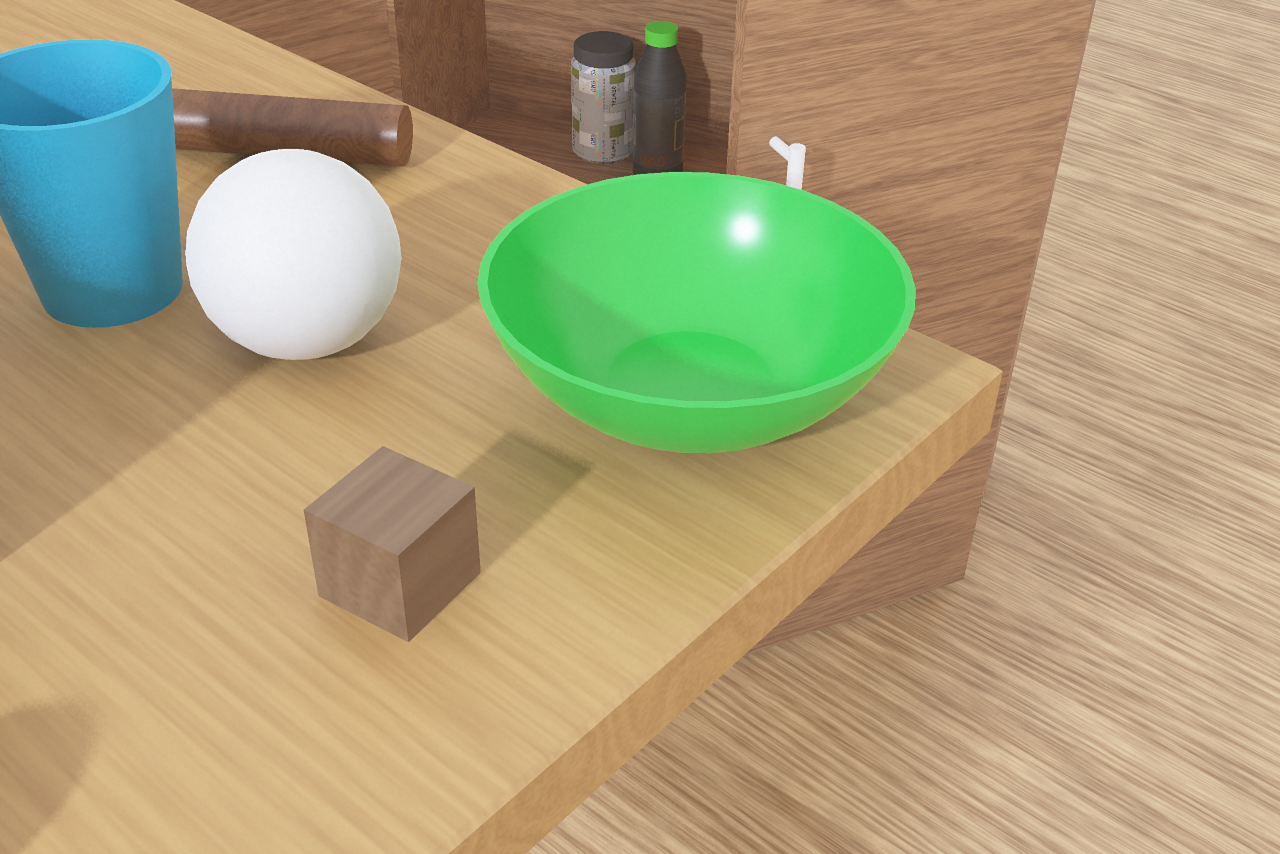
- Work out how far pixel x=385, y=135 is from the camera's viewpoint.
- approximately 56.3 cm
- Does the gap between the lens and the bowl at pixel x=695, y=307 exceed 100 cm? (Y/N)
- N
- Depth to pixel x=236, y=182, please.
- approximately 43.6 cm
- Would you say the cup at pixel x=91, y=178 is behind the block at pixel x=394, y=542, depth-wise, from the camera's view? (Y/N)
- Y
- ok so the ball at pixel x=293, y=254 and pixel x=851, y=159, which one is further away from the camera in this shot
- pixel x=851, y=159
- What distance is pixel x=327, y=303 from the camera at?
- approximately 43.7 cm
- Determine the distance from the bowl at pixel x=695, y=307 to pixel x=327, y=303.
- approximately 12.8 cm
